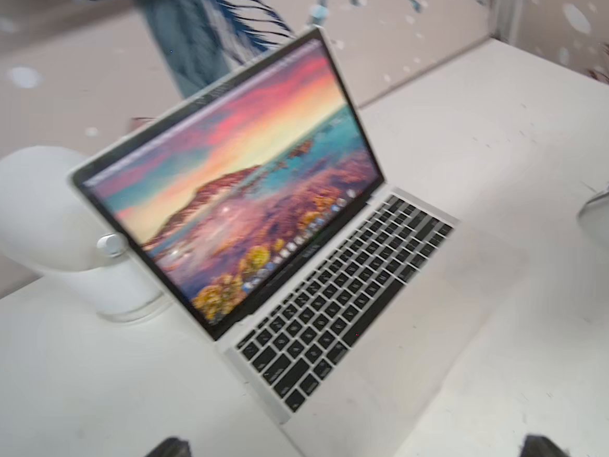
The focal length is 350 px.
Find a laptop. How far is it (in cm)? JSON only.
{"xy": [339, 288], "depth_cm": 41.8}
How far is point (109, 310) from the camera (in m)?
0.40
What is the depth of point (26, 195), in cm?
35.5
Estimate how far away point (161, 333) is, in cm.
41.7
